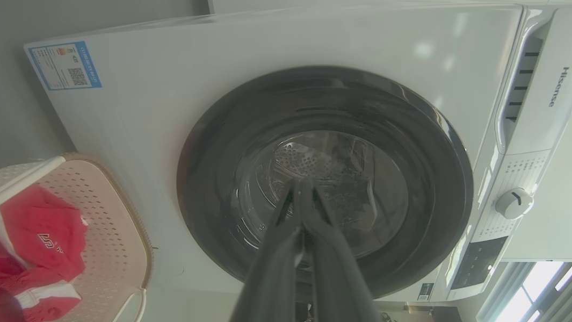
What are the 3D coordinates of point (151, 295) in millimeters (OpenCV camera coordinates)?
(-374, 378, 753)

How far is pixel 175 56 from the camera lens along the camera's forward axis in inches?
14.97

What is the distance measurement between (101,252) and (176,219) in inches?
5.88

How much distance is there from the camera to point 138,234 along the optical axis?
19.92 inches

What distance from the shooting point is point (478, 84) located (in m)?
0.332

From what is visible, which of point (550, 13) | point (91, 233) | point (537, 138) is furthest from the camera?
point (91, 233)

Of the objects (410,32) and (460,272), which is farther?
(460,272)

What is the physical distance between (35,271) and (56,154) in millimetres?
227

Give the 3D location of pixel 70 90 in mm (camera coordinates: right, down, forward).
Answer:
(-343, -113, 441)

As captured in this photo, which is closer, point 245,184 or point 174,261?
point 245,184

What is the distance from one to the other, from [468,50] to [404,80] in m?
0.084

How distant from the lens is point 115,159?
499 millimetres

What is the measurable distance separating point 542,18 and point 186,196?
566 mm

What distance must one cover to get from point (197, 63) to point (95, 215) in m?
0.337

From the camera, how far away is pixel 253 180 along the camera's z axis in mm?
483

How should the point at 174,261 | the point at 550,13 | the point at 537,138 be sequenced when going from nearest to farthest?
the point at 550,13 < the point at 537,138 < the point at 174,261

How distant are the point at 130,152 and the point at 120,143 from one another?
2.2 cm

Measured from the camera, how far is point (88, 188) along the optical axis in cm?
45.1

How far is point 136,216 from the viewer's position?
0.486 metres

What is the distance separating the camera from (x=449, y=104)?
13.69 inches

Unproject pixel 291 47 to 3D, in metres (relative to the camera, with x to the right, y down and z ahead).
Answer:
(0.008, -0.146, 0.344)

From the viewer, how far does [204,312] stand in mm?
1026

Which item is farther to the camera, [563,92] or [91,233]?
[91,233]
